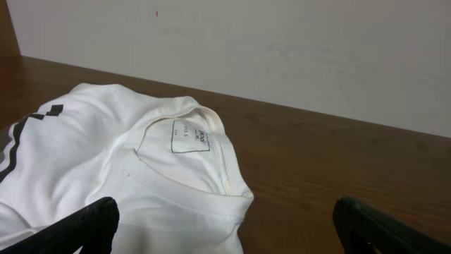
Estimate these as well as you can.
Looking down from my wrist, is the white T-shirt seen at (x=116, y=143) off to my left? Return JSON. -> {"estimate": true}
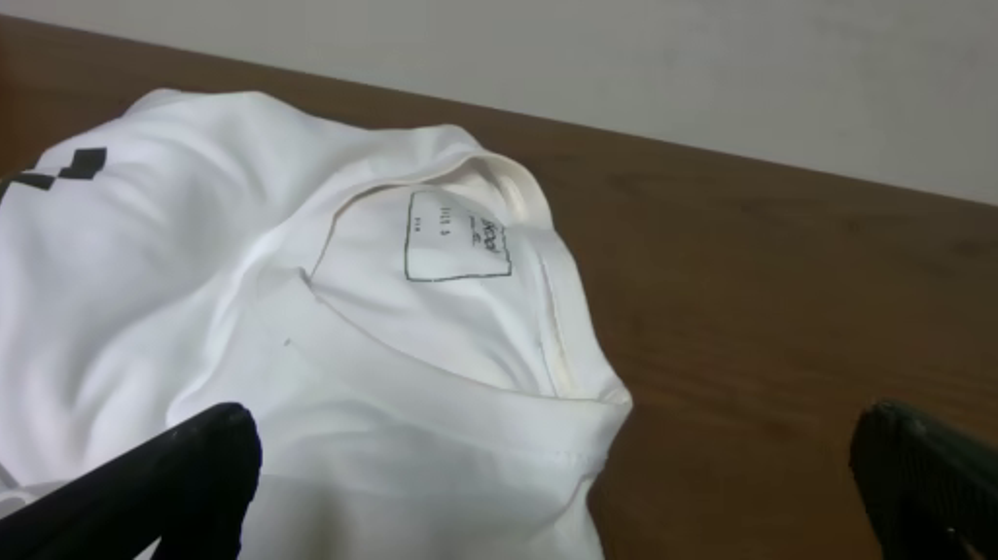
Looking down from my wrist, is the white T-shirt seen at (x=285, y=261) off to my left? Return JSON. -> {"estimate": true}
